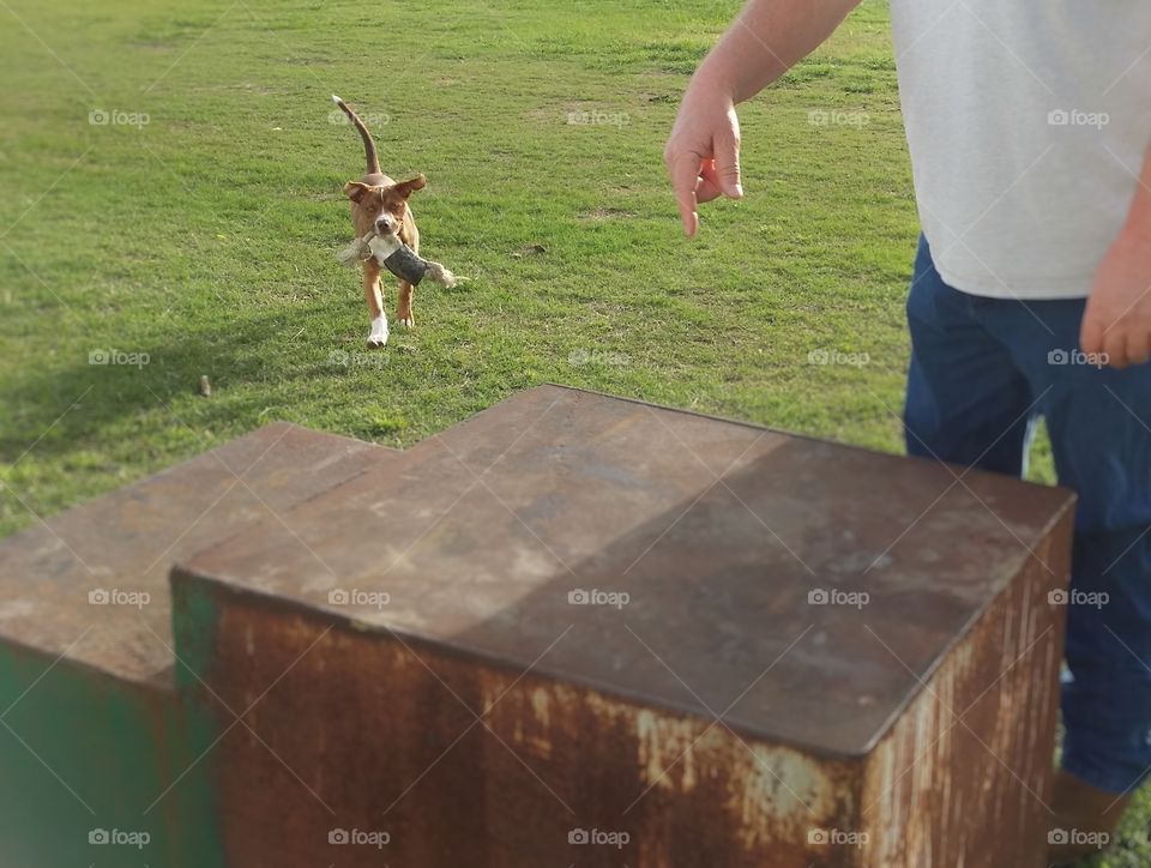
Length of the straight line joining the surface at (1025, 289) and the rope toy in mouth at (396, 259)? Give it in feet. 7.0 ft
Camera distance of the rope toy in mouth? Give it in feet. 14.9 ft
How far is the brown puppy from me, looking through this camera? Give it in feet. 14.6 ft
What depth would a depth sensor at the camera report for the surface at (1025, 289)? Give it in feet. 8.6 ft
